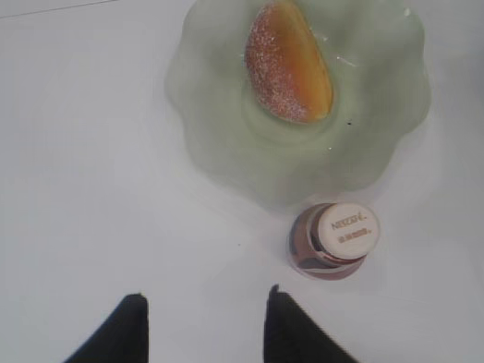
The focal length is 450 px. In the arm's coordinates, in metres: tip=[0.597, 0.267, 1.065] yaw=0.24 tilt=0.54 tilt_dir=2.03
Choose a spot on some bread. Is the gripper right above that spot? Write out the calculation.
Bread: pixel (287, 73)
Going straight down, the gripper lands at: (244, 294)
Error right in the image ≈ 0.039 m
Error up in the image ≈ 0.182 m
Image right, in the arm's axes = (cos(yaw), sin(yaw)) = (cos(0.24), sin(0.24)) = (0.971, 0.238)
Image up, in the arm's axes = (-sin(yaw), cos(yaw)) = (-0.238, 0.971)
Move = error right · image right + error up · image up = 0.039 · (0.971, 0.238) + 0.182 · (-0.238, 0.971) = (-0.005, 0.186) m
New position = tip + move = (0.597, 0.267) + (-0.005, 0.186) = (0.592, 0.453) m
Length of the move = √((-0.005)² + 0.186²) = 0.186 m
Lined up (within 0.02 m)? 0.186 ≥ 0.02, so no
